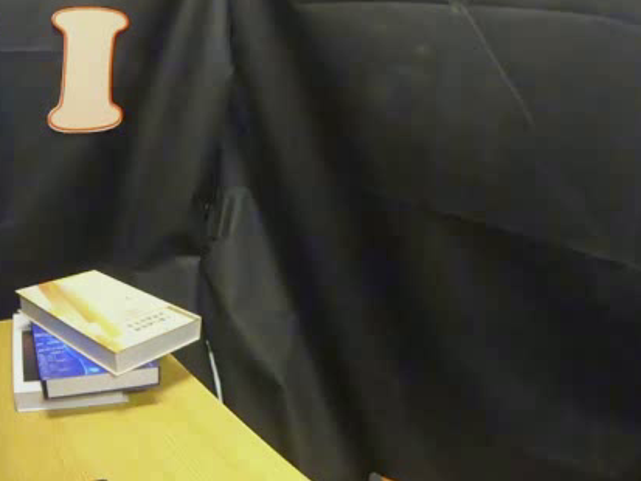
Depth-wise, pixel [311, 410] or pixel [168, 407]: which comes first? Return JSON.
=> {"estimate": "pixel [168, 407]"}
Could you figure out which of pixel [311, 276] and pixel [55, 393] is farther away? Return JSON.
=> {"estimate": "pixel [311, 276]"}
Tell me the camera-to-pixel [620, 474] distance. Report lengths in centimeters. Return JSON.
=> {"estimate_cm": 58.5}
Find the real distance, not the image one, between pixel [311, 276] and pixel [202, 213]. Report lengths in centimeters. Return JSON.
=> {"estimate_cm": 31.1}
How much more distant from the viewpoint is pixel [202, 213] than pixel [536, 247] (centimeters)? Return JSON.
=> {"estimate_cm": 41.2}
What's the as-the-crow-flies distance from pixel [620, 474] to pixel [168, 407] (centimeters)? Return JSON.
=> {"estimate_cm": 70.8}
